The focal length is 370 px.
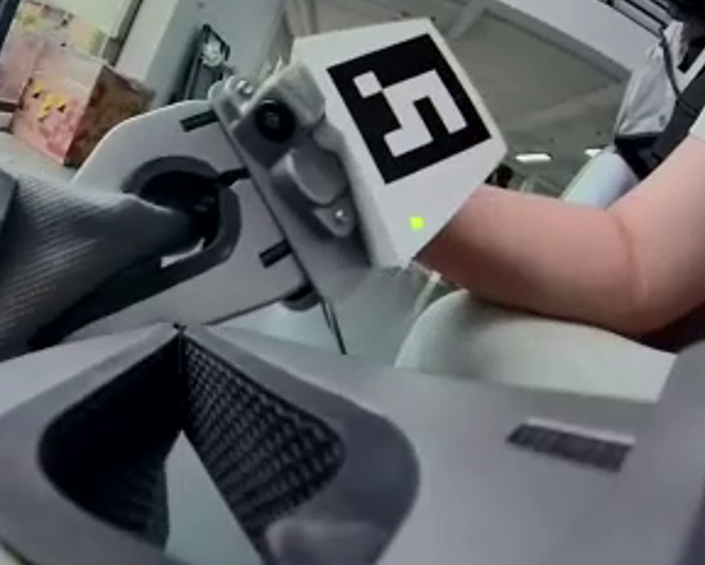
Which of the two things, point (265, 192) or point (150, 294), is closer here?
point (150, 294)

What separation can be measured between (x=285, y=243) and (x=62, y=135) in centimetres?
164.3

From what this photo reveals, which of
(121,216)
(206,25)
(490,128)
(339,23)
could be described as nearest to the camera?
(121,216)

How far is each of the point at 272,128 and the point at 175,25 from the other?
7.964 ft

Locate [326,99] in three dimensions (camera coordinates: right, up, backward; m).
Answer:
(-0.006, 0.069, -0.135)

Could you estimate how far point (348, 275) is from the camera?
0.160m

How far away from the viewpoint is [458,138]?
0.149 meters

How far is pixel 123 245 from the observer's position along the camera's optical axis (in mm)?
105

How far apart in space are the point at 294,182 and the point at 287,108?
0.097ft

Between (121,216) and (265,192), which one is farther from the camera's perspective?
(265,192)

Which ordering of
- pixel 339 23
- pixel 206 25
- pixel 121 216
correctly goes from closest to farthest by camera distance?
pixel 121 216 → pixel 206 25 → pixel 339 23

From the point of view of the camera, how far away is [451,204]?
149 mm

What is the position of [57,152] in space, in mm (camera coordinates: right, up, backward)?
(-1235, 505, -1172)

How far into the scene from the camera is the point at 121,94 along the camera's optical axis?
132.4 centimetres

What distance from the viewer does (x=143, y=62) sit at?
5.673 ft

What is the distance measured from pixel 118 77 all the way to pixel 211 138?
1669mm

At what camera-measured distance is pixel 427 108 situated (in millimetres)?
145

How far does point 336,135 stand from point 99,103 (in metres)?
1.656

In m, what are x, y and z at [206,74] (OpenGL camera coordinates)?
(-0.982, 1.520, -2.298)

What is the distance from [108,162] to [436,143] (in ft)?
0.422

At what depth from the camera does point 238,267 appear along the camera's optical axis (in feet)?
0.448

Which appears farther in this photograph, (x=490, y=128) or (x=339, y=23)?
(x=339, y=23)

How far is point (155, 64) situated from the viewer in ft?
5.873
